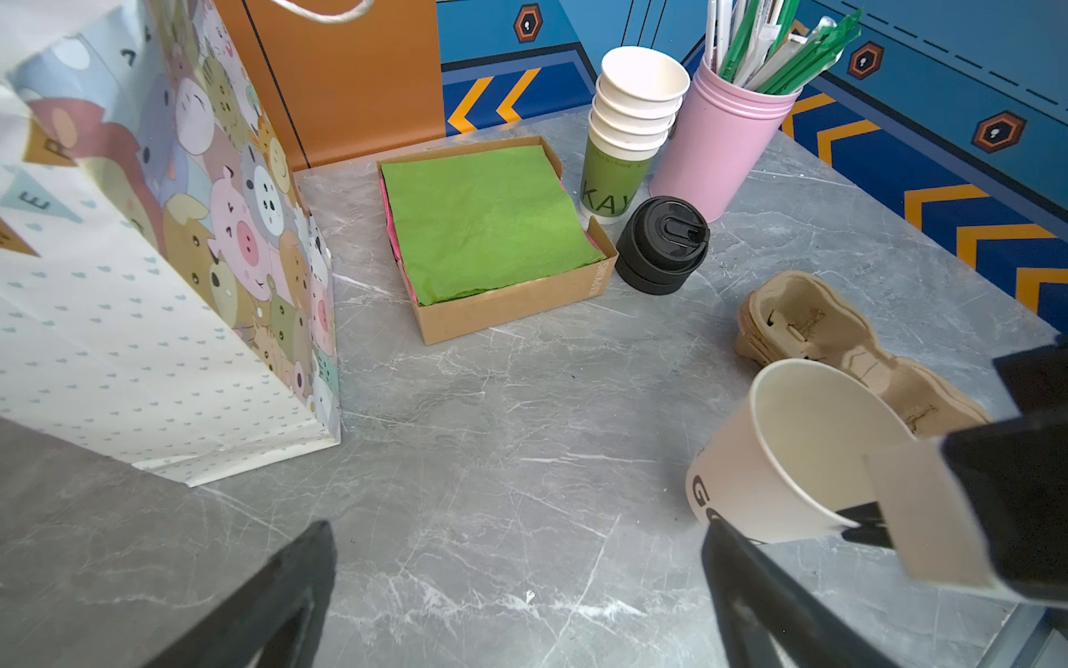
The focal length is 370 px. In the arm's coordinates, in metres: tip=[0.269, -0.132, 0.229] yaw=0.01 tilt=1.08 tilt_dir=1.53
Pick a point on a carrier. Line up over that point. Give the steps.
Carrier: at (809, 324)
Going straight down, the gripper lands at: (494, 584)
Gap right in the picture ≈ 0.313 m
Gap up in the picture ≈ 0.207 m
Picture right, in the arm's axes = (cos(yaw), sin(yaw)) = (cos(0.01), sin(0.01)) = (1.000, 0.010)
Picture up, in the arm's axes = (-sin(yaw), cos(yaw)) = (-0.010, 1.000)
Move = gap right × picture right + gap up × picture up = 0.313 × (1.000, 0.010) + 0.207 × (-0.010, 1.000) = (0.311, 0.210) m
Goal = tip + move = (0.269, -0.132) + (0.311, 0.210) = (0.580, 0.078) m
Length of the move = √(0.311² + 0.210²) = 0.375 m
Lined up before the move (within 0.02 m)? 0.375 ≥ 0.02, so no
